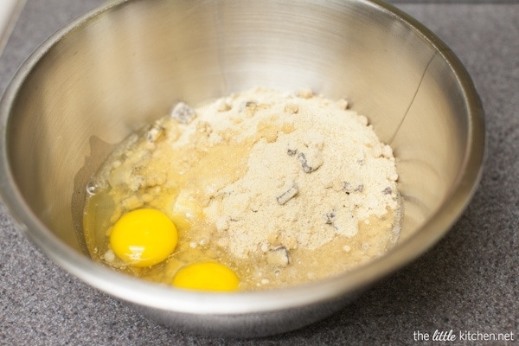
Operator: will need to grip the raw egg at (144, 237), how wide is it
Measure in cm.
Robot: About 4 cm.
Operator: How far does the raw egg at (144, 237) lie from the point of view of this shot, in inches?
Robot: About 18 in.
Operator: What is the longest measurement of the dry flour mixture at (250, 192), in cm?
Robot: About 19 cm.
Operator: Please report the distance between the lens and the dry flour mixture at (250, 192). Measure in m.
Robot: About 0.47 m.
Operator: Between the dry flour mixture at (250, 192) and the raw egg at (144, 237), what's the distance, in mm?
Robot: About 67 mm.
